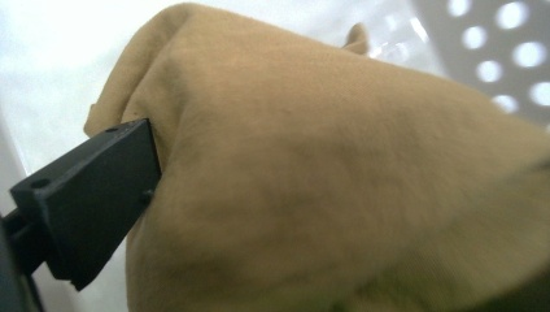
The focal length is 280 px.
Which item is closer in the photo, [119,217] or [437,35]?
[119,217]

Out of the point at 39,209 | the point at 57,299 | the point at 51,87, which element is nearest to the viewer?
the point at 39,209

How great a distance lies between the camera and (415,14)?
13.4 centimetres

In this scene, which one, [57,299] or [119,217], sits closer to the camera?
[119,217]

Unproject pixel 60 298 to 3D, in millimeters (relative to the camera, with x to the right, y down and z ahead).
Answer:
(-78, 51, 101)

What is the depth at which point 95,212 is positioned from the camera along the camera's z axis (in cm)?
6.5

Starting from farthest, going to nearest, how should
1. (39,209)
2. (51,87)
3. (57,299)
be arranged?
1. (51,87)
2. (57,299)
3. (39,209)

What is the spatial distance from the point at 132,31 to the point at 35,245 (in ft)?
0.338

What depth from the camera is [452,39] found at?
0.413 ft

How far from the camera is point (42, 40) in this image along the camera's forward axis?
0.123m

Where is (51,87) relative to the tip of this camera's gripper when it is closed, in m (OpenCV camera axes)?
(-0.102, -0.025, 0.014)

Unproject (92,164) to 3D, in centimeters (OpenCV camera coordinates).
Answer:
(-4.1, 0.2, 6.3)

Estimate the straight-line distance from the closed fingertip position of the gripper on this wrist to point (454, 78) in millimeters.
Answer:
89

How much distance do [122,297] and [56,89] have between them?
9.4 centimetres

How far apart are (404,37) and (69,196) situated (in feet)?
0.475

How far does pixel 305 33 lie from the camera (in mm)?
131

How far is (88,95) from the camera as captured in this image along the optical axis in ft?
0.403

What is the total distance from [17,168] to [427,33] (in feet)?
0.634

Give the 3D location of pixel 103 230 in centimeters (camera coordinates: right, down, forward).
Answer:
(-4.1, 1.8, 6.7)

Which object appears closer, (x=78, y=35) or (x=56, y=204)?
(x=56, y=204)

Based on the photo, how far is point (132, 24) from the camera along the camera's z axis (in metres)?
0.126

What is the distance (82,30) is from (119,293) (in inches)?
4.50

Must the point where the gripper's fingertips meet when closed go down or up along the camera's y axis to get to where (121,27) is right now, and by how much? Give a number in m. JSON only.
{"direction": "up", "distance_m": 0.053}

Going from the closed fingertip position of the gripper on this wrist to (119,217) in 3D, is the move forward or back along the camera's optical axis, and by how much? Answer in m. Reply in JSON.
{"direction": "back", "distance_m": 0.036}

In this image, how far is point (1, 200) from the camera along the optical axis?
0.116 m

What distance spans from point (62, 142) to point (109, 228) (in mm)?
76

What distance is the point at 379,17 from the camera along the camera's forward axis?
134 mm
